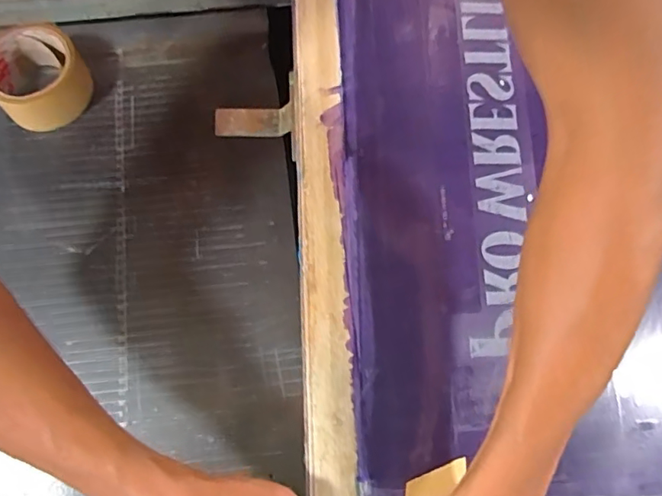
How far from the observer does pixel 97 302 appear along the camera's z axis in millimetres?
479

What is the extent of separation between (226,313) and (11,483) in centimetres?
23.8

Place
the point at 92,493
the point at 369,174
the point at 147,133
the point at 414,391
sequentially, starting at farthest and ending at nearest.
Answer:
the point at 147,133 > the point at 369,174 > the point at 414,391 > the point at 92,493

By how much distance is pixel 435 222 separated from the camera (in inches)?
16.96

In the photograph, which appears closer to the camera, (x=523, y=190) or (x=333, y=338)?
(x=333, y=338)

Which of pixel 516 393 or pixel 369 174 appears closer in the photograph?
pixel 516 393

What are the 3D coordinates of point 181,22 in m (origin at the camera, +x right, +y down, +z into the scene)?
(-0.165, -0.244, 0.582)

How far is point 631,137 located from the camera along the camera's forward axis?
279 millimetres

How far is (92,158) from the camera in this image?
52.8 cm

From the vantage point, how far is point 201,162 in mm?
535

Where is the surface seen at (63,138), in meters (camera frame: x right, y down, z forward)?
(-0.278, -0.113, 0.534)

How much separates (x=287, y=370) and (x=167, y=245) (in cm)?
17.0

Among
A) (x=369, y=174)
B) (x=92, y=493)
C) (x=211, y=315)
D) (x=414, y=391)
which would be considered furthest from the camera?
(x=211, y=315)

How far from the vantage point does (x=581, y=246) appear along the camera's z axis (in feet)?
0.963

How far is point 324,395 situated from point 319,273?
0.093 metres

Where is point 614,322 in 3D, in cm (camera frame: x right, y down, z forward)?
(15.2, 4.1, 28.7)

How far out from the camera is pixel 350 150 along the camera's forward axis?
43.7 cm

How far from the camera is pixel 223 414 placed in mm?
455

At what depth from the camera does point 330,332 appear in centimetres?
39.7

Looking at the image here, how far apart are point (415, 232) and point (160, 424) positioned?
11.00 inches

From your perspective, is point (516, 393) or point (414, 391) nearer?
point (516, 393)

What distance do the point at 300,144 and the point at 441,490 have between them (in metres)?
0.292

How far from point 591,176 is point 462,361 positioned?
0.571ft
